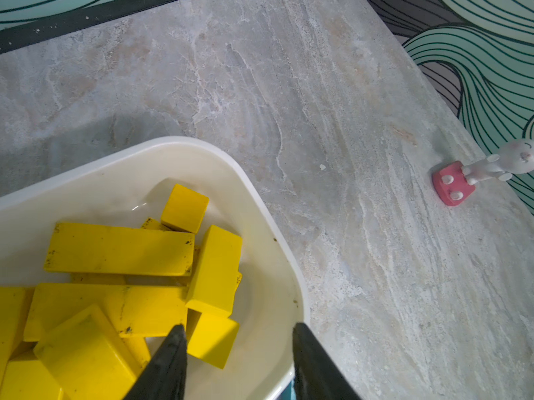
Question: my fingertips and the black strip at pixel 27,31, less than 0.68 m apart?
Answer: yes

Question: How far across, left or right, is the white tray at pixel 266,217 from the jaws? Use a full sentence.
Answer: I need to move sideways to line up with the white tray at pixel 266,217, and the move is 1.8 cm right.

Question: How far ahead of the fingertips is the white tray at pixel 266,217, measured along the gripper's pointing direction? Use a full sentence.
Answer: Looking down the gripper's axis, the fingertips are behind the white tray at pixel 266,217 by 7.2 cm.

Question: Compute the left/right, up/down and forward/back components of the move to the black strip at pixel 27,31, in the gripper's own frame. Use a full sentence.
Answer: It's 20.1 cm left, 12.9 cm up and 19.9 cm forward in the gripper's frame.

